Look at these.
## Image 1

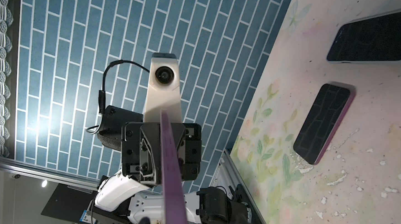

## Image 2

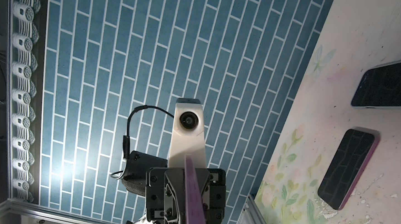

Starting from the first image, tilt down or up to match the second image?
Up.
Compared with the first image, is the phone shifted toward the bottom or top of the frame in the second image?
Bottom.
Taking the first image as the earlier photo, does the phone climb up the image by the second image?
No.
